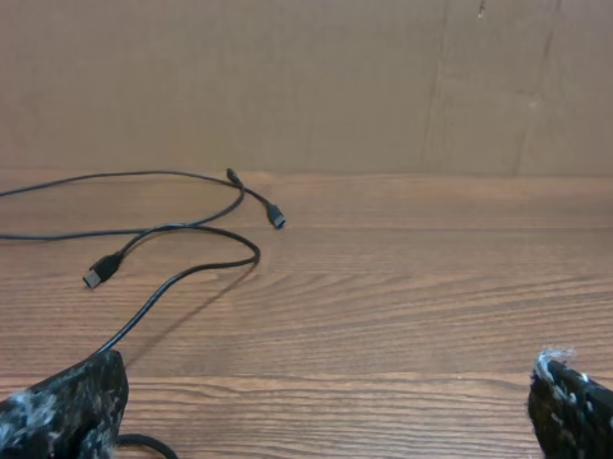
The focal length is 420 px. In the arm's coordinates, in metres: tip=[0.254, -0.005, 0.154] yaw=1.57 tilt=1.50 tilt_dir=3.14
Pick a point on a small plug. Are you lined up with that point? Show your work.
Small plug: pixel (105, 268)
Where the gripper would land if lowered straight down: below the image
Error right in the image ≈ -0.209 m
Error up in the image ≈ 0.252 m
Image right, in the arm's axes = (cos(yaw), sin(yaw)) = (cos(1.57), sin(1.57)) = (0.001, 1.000)
Image up, in the arm's axes = (-sin(yaw), cos(yaw)) = (-1.000, 0.001)
Move = error right × image right + error up × image up = -0.209 × (0.001, 1.000) + 0.252 × (-1.000, 0.001) = (-0.252, -0.209) m
New position = tip + move = (0.254, -0.005) + (-0.252, -0.209) = (0.002, -0.214) m
Distance to move = √((-0.252)² + (-0.209)²) = 0.327 m
Lined up (within 0.02 m)? 0.327 ≥ 0.02, so no
